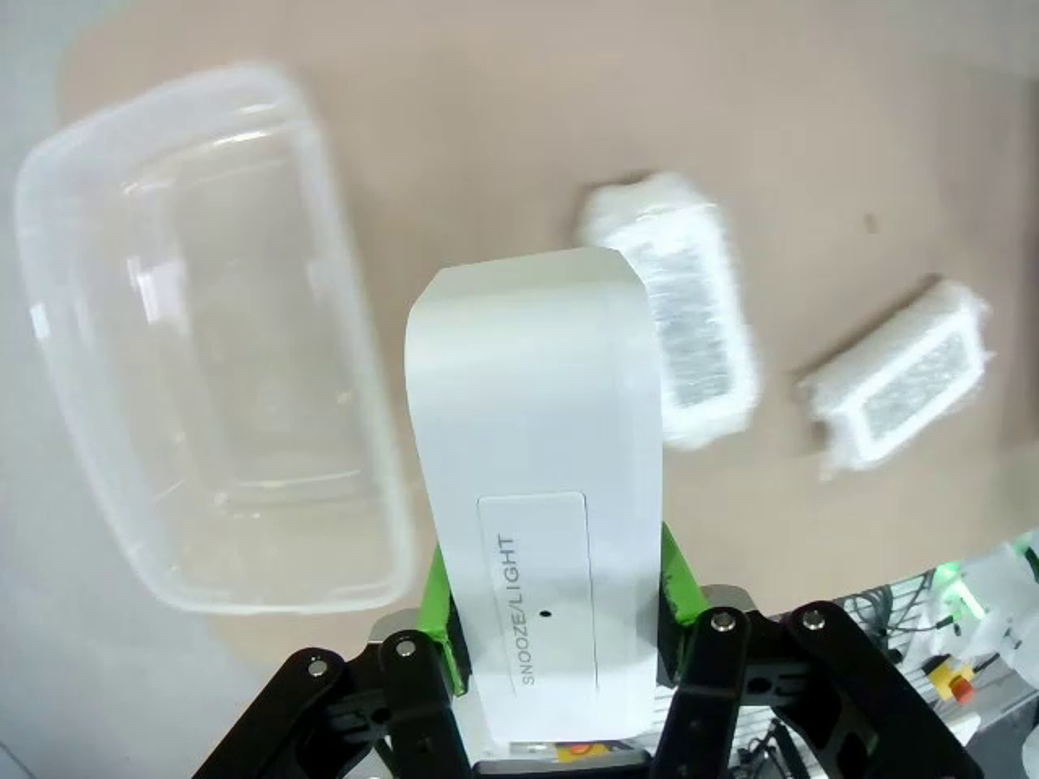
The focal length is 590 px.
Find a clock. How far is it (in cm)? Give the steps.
Pixel: (536, 471)
Edge pixels: (431, 506), (661, 489)
Apparent size = sqrt((661 - 431)**2 + (506 - 489)**2) = 231 px
Real size ~ 4.4 cm
Distance = focal length * real size / apparent size = 590 * 4.4 / 231 = 11.2 cm
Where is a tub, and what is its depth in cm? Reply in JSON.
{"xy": [65, 375], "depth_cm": 28.9}
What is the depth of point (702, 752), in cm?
7.2
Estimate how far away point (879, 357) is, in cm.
36.5
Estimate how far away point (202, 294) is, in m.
0.375
